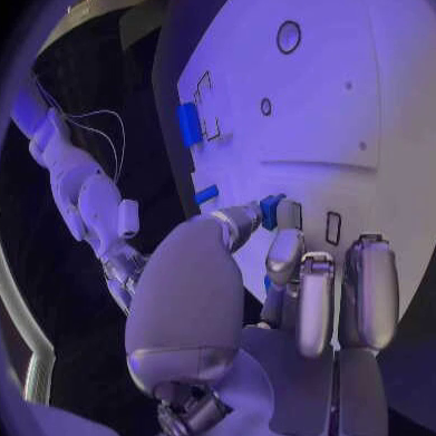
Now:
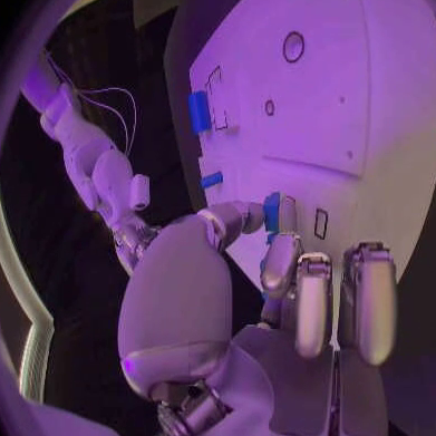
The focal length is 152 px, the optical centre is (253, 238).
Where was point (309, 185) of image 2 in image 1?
[316, 187]
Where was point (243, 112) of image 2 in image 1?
[236, 116]
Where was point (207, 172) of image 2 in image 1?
[201, 186]
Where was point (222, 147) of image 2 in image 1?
[215, 158]
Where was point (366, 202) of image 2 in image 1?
[382, 197]
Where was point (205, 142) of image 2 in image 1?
[197, 155]
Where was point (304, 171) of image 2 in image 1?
[310, 171]
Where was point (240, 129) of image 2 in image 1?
[233, 136]
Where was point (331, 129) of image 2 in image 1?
[338, 121]
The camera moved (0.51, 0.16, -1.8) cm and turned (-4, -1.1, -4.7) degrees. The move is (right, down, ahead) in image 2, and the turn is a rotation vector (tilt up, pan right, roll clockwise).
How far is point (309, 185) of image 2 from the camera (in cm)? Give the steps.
Same point in image 1: (316, 187)
Lens distortion: too large to triangulate
Depth by eye ≈ 12.7 cm
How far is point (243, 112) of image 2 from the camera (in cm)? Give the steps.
Same point in image 1: (236, 116)
Lens distortion: too large to triangulate
Depth by eye ≈ 15.9 cm
